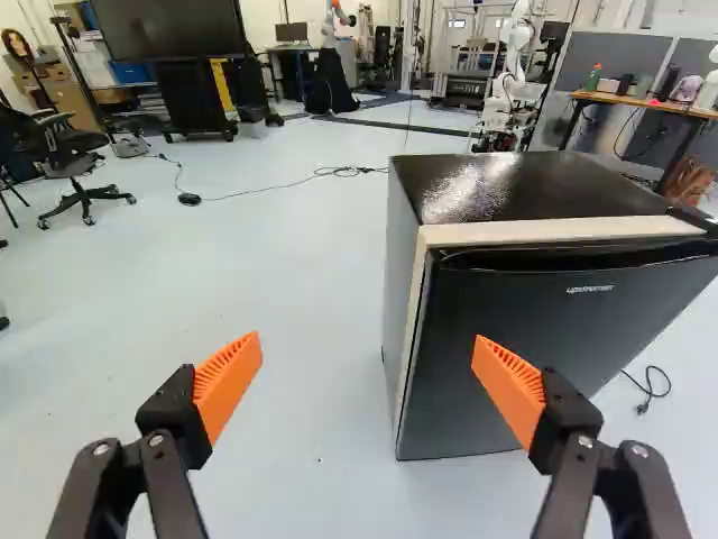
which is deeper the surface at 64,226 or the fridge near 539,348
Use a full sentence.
Out of the surface at 64,226 and the fridge near 539,348, the one further from the camera is the surface at 64,226.
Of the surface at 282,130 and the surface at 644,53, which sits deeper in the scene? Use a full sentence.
Comparing how far the surface at 282,130 and the surface at 644,53 are from the camera, the farther is the surface at 282,130.
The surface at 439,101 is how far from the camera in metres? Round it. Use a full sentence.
The surface at 439,101 appears at a camera distance of 5.9 meters.
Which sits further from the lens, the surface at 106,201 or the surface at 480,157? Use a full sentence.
Of the surface at 480,157 and the surface at 106,201, the camera is farther from the surface at 106,201.
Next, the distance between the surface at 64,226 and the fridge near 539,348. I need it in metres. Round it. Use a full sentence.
As the crow flies, the surface at 64,226 to the fridge near 539,348 is 3.2 meters.
